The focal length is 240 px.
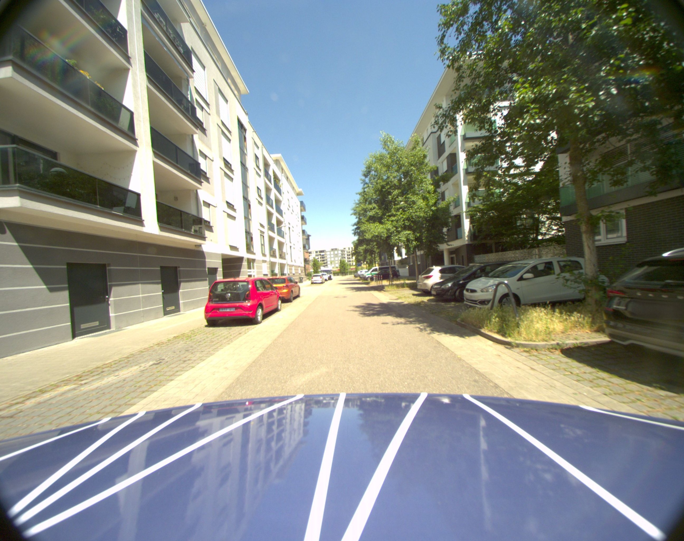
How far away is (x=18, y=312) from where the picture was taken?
551 centimetres

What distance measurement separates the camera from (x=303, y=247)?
1845 inches

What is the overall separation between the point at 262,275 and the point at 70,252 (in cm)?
1579

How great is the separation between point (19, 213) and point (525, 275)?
12458 millimetres

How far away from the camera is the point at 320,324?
303 inches

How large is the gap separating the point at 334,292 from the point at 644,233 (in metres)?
15.7

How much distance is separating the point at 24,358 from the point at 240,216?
1422cm

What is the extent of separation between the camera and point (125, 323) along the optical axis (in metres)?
8.15

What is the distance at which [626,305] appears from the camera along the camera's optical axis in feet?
10.4

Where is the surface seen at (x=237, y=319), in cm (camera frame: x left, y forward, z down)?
(308, 701, 135)

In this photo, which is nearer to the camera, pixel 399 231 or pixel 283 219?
pixel 399 231

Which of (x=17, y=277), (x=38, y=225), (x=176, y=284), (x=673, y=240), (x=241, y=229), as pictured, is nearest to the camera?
(x=17, y=277)

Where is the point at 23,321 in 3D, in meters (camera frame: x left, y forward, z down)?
(7.43, 5.59, 1.13)

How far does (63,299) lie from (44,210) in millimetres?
2325

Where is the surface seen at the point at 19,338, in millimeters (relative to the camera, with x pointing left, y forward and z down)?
(7370, 5469, 1488)

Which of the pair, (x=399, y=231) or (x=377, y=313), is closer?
(x=377, y=313)

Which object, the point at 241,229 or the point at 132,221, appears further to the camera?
the point at 241,229

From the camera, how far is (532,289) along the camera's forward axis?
682 cm

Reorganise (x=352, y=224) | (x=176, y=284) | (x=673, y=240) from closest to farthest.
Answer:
(x=673, y=240) → (x=176, y=284) → (x=352, y=224)

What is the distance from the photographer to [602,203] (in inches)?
360

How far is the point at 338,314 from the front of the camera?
31.4ft

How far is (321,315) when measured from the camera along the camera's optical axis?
30.1 ft

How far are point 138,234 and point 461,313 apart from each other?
11394mm
